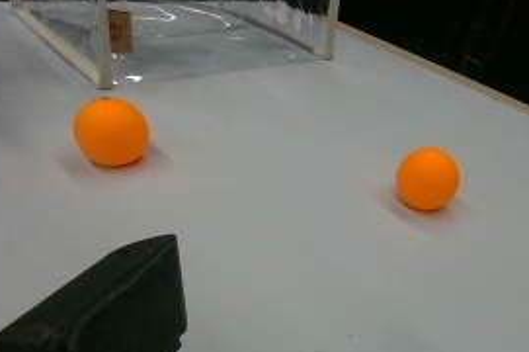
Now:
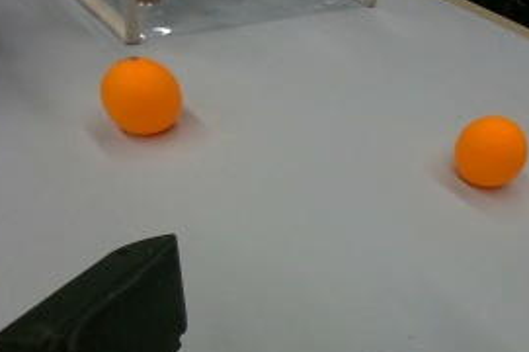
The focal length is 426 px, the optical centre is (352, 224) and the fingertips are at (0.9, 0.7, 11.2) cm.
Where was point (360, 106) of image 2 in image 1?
[313, 143]
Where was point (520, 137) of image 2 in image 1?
[452, 166]
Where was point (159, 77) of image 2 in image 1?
[128, 114]
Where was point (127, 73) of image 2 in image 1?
[99, 110]
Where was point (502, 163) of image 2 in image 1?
[437, 188]
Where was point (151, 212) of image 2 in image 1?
[116, 232]
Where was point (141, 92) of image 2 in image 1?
[111, 127]
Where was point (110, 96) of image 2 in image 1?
[82, 131]
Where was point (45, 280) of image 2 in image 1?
[12, 291]
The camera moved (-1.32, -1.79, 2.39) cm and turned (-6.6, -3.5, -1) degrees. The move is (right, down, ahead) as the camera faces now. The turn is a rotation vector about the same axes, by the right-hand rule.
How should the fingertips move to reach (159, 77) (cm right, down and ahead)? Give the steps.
In image 1: (128, 114)
Lens distortion: small
Without the rotation = (128, 114) rotated by (6.6, 3.5, 1) degrees = (155, 60)
Shift in y = 60 − 77 = -17 px
Pixels from centre = 60 − 224 = -164 px
Depth = (focal length × move down − pixels from centre × move ahead) ÷ shift = (426 × (-1.79) − (-164) × 2.39) ÷ (-17) = (-762.54 − (-391.96)) ÷ (-17) = -370.58 ÷ (-17) = 21.8 cm
Right of the camera = (x − centre x) × depth ÷ focal length = (159 − 352) × 21.8 ÷ 426 = -9.9 cm
Down from the camera = (y − centre y) × depth ÷ focal length = (77 − 224) × 21.8 ÷ 426 = -7.5 cm
From the fingertips = (right, down, depth) − fingertips = (-9.9, -7.5, 21.8) − (0.9, 0.7, 11.2) = (-10.8, -8.2, 10.6) cm
Between the fingers? no
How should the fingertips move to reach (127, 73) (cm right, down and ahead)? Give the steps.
In image 1: (99, 110)
Lens distortion: small
Without the rotation = (99, 110) rotated by (6.6, 3.5, 1) degrees = (127, 56)
Shift in y = 56 − 73 = -17 px
Pixels from centre = 56 − 224 = -168 px
Depth = (focal length × move down − pixels from centre × move ahead) ÷ shift = (426 × (-1.79) − (-168) × 2.39) ÷ (-17) = (-762.54 − (-401.52)) ÷ (-17) = -361.02 ÷ (-17) = 21.2 cm
Right of the camera = (x − centre x) × depth ÷ focal length = (127 − 352) × 21.2 ÷ 426 = -11.2 cm
Down from the camera = (y − centre y) × depth ÷ focal length = (73 − 224) × 21.2 ÷ 426 = -7.5 cm
From the fingertips = (right, down, depth) − fingertips = (-11.2, -7.5, 21.2) − (0.9, 0.7, 11.2) = (-12.1, -8.2, 10.0) cm
Between the fingers? no
